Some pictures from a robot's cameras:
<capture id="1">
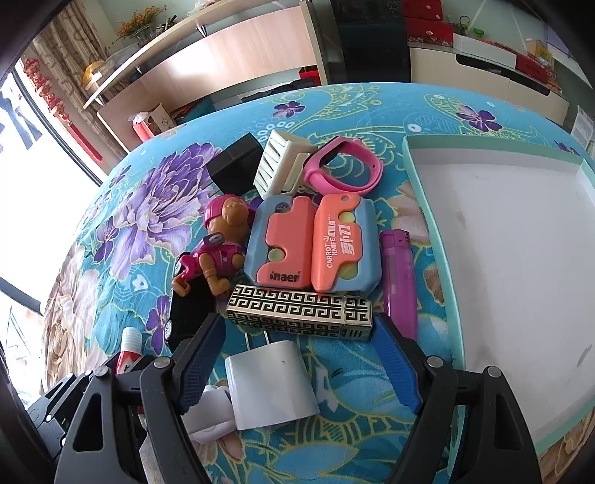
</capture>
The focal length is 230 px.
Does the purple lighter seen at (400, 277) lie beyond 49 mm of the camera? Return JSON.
{"estimate": true}
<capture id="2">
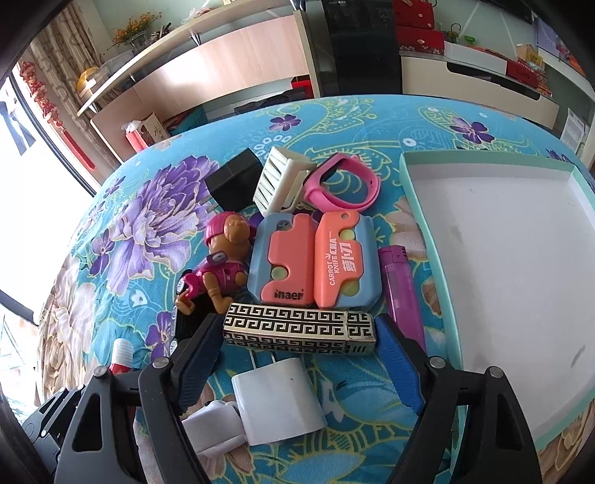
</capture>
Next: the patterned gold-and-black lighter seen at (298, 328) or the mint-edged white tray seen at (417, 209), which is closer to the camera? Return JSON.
{"estimate": "patterned gold-and-black lighter"}
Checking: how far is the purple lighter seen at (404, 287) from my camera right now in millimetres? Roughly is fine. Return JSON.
{"estimate_mm": 128}
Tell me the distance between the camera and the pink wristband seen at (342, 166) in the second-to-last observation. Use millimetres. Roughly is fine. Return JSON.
{"estimate_mm": 187}
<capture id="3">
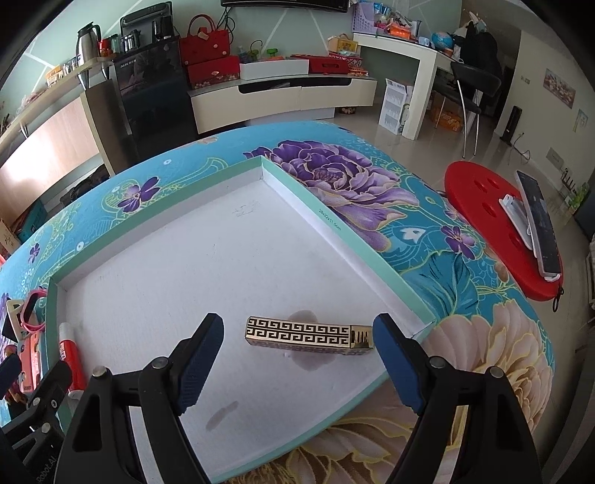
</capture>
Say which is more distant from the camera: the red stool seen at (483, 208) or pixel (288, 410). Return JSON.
{"estimate": "red stool seen at (483, 208)"}
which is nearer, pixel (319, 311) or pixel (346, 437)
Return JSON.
{"estimate": "pixel (346, 437)"}
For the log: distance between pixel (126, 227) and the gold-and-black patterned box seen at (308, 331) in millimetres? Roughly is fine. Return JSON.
{"estimate_mm": 200}
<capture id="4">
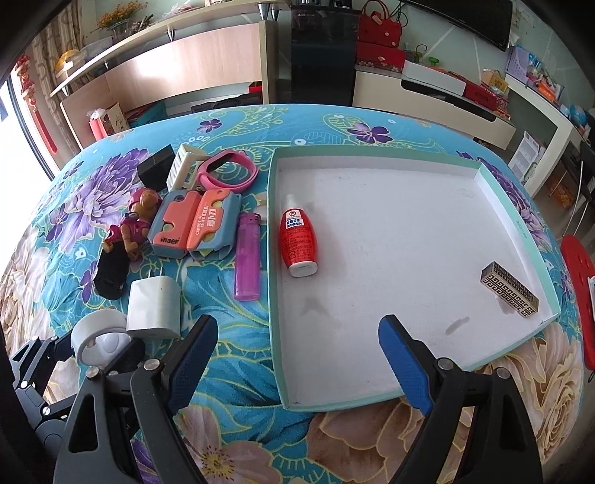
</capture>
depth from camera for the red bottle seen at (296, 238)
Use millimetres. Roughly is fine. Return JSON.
{"estimate_mm": 167}
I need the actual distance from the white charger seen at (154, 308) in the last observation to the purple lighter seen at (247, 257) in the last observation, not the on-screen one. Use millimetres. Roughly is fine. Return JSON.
{"estimate_mm": 81}
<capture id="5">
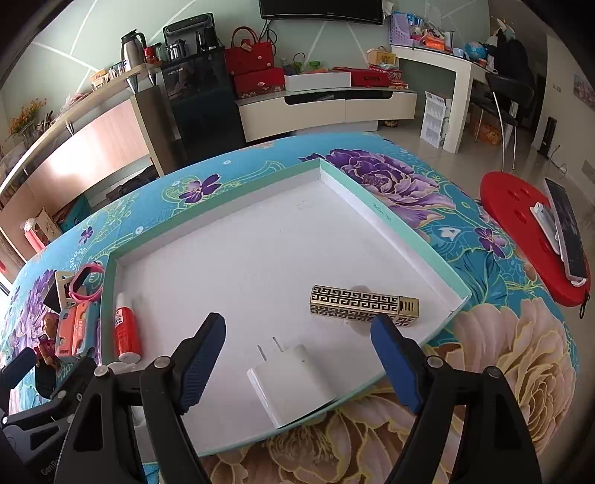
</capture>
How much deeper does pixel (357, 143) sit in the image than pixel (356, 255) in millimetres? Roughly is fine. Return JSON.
{"estimate_mm": 147}
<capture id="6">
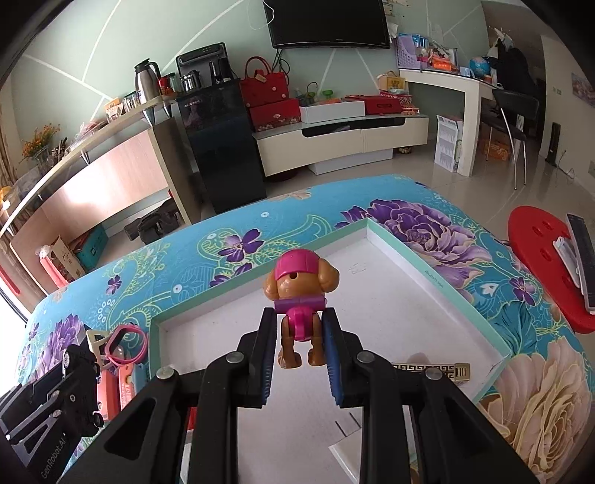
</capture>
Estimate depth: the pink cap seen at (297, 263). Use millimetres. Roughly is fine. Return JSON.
{"estimate_mm": 139}
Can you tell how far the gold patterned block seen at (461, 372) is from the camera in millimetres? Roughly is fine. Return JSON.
{"estimate_mm": 130}
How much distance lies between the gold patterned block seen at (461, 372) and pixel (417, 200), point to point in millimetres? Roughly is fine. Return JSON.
{"estimate_mm": 283}
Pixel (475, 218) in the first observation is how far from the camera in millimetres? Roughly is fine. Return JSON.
{"estimate_mm": 127}
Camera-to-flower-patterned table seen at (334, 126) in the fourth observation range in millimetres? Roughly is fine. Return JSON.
{"estimate_mm": 290}
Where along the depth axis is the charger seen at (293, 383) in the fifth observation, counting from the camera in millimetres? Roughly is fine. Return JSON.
{"estimate_mm": 118}
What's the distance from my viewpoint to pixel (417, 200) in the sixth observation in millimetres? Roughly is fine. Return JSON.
{"estimate_mm": 333}
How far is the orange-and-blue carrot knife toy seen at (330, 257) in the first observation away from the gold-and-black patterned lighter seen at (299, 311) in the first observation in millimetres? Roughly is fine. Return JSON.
{"estimate_mm": 35}
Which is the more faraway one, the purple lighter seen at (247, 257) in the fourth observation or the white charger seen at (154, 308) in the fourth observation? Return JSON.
{"estimate": "purple lighter"}
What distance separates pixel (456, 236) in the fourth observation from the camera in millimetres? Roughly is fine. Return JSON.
{"estimate_mm": 190}
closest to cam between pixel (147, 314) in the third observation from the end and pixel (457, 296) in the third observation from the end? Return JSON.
{"estimate": "pixel (147, 314) in the third observation from the end"}
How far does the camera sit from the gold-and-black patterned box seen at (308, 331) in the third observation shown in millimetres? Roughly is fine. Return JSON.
{"estimate_mm": 132}
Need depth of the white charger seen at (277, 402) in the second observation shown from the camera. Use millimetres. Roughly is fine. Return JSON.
{"estimate_mm": 96}
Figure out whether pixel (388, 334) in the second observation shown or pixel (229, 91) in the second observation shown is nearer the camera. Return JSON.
{"estimate": "pixel (388, 334) in the second observation shown"}
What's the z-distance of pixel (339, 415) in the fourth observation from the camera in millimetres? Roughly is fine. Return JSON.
{"estimate_mm": 119}
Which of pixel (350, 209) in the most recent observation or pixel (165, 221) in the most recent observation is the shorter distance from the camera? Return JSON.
{"estimate": "pixel (350, 209) in the most recent observation"}
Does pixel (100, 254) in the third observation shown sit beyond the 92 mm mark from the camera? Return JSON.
{"estimate": true}
